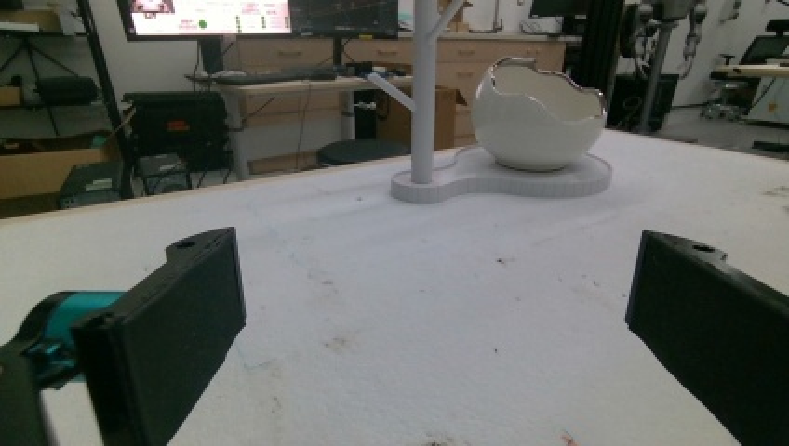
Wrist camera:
Width-wise, the white bowl comes in at 121 millimeters.
